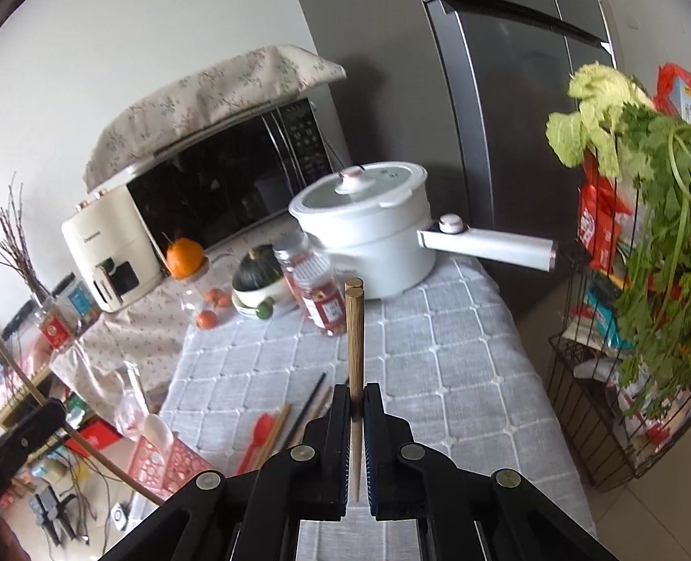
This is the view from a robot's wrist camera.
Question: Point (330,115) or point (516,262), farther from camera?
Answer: Point (330,115)

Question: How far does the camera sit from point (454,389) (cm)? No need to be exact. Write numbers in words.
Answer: Thirty-four centimetres

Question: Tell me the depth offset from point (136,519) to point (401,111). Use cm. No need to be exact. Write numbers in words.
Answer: Thirty-six centimetres

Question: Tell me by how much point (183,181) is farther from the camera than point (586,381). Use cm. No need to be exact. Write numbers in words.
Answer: Twenty-two centimetres

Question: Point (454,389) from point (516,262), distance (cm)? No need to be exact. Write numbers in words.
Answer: Nineteen centimetres

